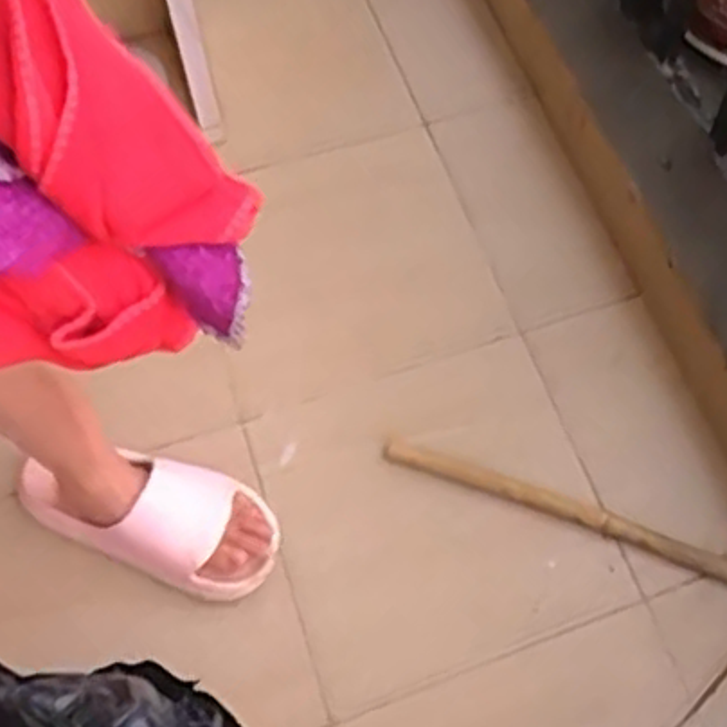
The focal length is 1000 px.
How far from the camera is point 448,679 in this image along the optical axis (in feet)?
2.952

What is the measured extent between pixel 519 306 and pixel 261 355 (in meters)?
0.276

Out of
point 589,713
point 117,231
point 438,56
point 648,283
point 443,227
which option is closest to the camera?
point 117,231

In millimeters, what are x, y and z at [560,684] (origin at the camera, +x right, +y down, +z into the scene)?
(175, 283, 885)

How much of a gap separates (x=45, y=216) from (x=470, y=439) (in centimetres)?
68.2

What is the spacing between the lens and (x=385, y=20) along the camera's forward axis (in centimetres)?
126.0

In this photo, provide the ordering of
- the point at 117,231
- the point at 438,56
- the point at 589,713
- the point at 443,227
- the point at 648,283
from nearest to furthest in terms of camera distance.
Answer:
the point at 117,231, the point at 589,713, the point at 648,283, the point at 443,227, the point at 438,56

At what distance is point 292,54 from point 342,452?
578 millimetres

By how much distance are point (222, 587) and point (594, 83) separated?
2.118 feet

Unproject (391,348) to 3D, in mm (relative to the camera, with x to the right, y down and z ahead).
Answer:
(31, -17, 1058)

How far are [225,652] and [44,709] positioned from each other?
0.906 feet

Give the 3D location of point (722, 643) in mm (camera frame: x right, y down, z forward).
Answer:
(327, 255, 896)

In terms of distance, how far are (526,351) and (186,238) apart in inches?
27.55

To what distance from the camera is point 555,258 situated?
3.571 feet

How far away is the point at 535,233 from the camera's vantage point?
1109 mm

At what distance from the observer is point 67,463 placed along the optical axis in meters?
0.865

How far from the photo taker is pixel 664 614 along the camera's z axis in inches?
35.78

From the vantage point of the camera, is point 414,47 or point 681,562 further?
point 414,47

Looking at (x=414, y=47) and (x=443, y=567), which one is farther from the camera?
(x=414, y=47)

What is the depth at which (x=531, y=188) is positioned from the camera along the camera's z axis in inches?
44.71

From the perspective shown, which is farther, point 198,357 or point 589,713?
point 198,357

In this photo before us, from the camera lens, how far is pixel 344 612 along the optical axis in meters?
0.937

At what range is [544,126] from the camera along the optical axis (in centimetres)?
115.5
